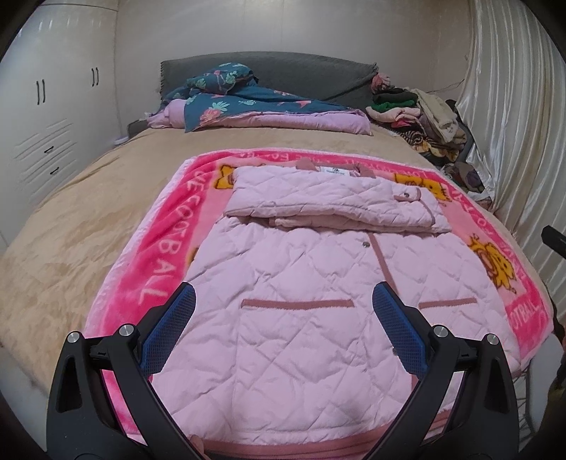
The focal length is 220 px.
The spot at pixel (447, 299) appears at a camera distance of 10.3 inches.
The spot at pixel (329, 139) appears at a camera distance of 43.5 inches.
The spot at pixel (97, 217) appears at a camera distance of 18.2 inches.
